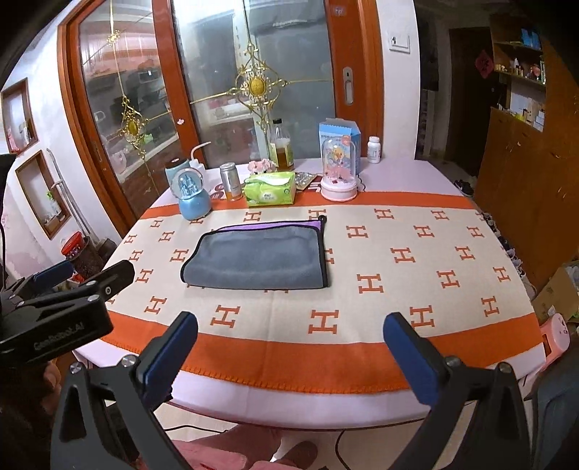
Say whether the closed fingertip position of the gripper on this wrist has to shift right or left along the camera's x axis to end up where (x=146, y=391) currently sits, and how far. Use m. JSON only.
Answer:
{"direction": "left", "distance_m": 0.057}

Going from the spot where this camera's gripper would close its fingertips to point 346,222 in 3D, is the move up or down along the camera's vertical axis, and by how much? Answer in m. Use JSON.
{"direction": "up", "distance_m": 0.101}

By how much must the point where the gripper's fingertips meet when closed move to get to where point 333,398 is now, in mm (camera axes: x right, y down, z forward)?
(59, 175, 126)

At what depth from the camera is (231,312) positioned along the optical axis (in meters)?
0.38

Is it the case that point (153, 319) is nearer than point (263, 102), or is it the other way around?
point (153, 319)

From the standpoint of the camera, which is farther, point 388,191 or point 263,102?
point 263,102

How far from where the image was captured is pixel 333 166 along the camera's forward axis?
1.820 feet

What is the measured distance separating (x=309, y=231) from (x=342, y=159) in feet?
0.71

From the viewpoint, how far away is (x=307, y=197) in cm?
63.6

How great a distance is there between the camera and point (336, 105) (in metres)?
0.73

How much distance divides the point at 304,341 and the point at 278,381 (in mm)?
76

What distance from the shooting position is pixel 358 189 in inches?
25.44

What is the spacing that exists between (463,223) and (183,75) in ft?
3.81

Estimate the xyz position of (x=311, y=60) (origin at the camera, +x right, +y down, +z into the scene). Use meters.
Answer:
(0.079, -0.720, 0.616)

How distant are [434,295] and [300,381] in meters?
0.29

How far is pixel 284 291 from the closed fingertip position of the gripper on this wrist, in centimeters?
27.9

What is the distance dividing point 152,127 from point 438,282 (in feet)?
4.20

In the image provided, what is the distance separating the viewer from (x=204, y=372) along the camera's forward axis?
0.30m

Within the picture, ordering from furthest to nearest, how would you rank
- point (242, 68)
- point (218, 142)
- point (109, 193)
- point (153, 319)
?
point (109, 193)
point (218, 142)
point (242, 68)
point (153, 319)

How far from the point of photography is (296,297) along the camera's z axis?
39.3cm

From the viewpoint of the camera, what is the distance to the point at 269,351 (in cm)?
32.0

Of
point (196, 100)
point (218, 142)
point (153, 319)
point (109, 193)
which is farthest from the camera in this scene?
point (109, 193)

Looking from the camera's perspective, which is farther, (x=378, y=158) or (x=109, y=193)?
(x=109, y=193)

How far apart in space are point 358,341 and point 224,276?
0.27 meters

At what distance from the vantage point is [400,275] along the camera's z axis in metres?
0.40

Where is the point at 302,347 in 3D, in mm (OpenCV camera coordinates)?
(18, 154, 321)

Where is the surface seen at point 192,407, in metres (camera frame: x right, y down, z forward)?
(-0.156, 0.252, 0.258)
